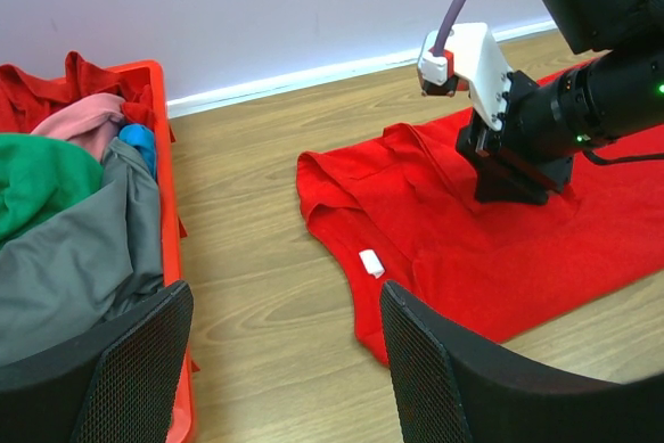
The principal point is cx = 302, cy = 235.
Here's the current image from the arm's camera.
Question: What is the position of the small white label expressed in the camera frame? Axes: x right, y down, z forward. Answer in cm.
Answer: (6.5, 2.2, 43.6)

